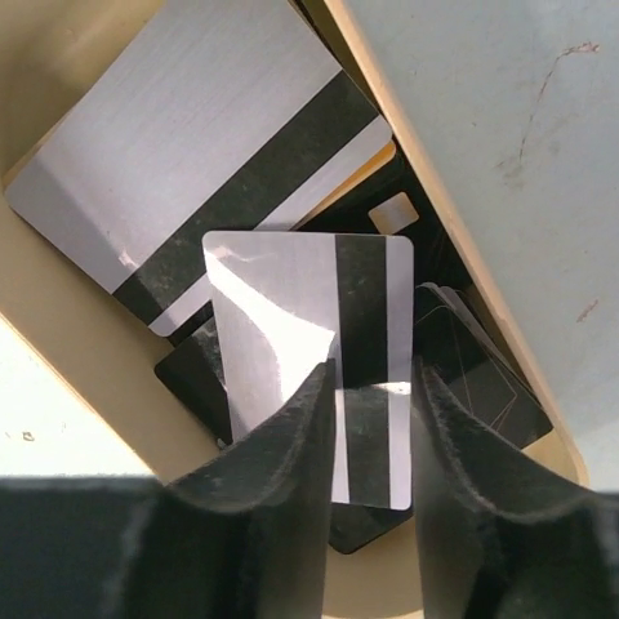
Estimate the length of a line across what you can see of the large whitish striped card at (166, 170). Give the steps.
Real size ≈ 8.4 cm
Edge pixels: (68, 258), (316, 37)
Size in the image = sqrt((316 - 68)^2 + (258 - 37)^2) = 332 px
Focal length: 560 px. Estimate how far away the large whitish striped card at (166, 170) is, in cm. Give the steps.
Depth = focal length * real size / size in the image = 560 * 8.4 / 332 = 14.2 cm
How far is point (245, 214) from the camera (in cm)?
13.7
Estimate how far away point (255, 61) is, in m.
0.128
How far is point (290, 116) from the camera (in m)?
0.130
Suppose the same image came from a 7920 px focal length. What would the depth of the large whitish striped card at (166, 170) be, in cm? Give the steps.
Depth = focal length * real size / size in the image = 7920 * 8.4 / 332 = 200.4 cm
